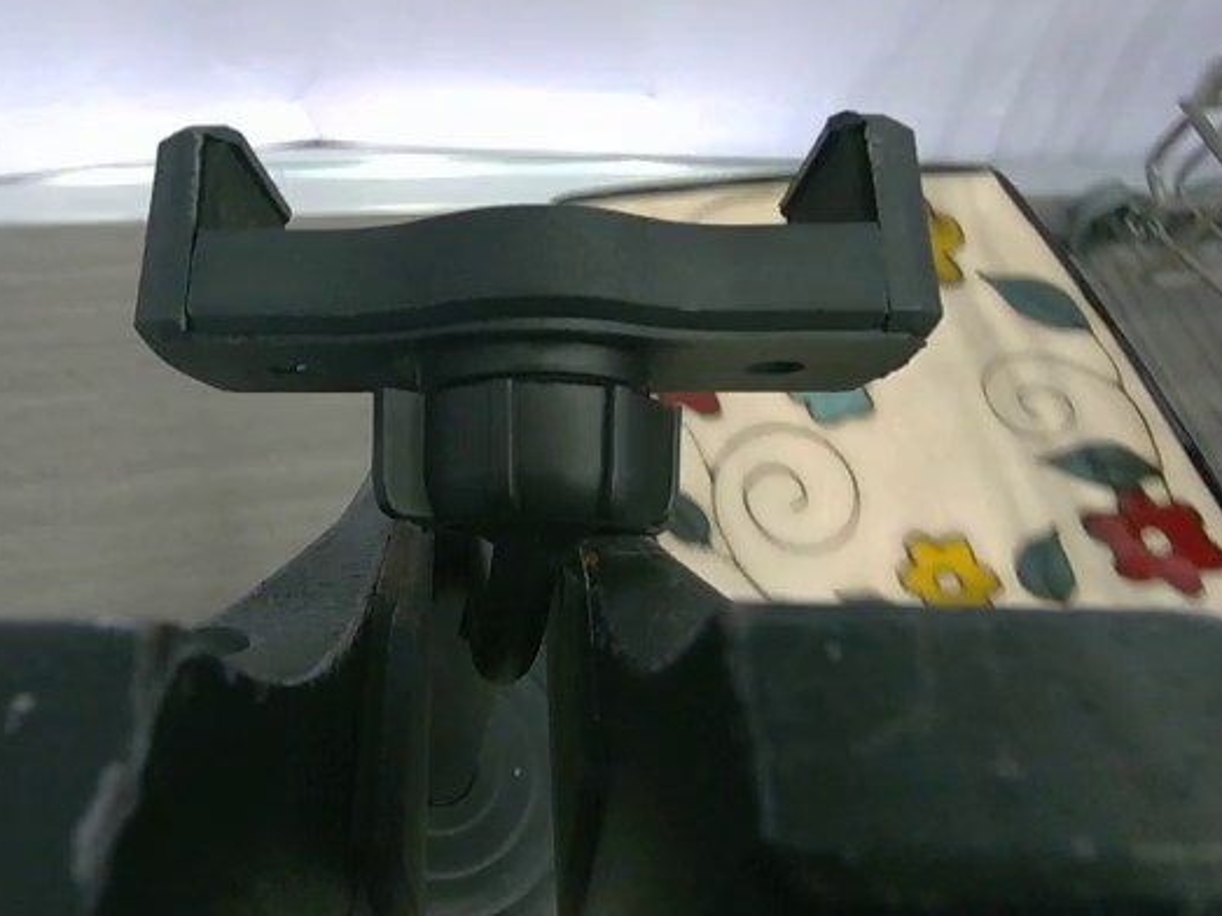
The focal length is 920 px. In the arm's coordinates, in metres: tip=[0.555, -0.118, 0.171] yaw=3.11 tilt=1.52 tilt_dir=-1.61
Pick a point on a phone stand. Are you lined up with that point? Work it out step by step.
Phone stand: at (533, 276)
Going straight down, the gripper lands at: (444, 719)
Gap right in the image ≈ -0.002 m
Gap up in the image ≈ -0.020 m (measured in the arm's xy plane; from this camera angle, the point appears above the landing spot)
Image right, in the arm's axes = (cos(yaw), sin(yaw)) = (cos(3.11), sin(3.11)) = (-1.000, 0.032)
Image up, in the arm's axes = (-sin(yaw), cos(yaw)) = (-0.032, -1.000)
Move = gap right * image right + gap up * image up = -0.002 * (-1.000, 0.032) + (-0.020) * (-0.032, -1.000) = (0.003, 0.020) m
Target = tip + move = (0.555, -0.118) + (0.003, 0.020) = (0.558, -0.098) m
Length of the move = sqrt(0.003^2 + 0.020^2) = 0.02022 m
Lined up (within 0.02 m)? 0.02022 >= 0.02, so no
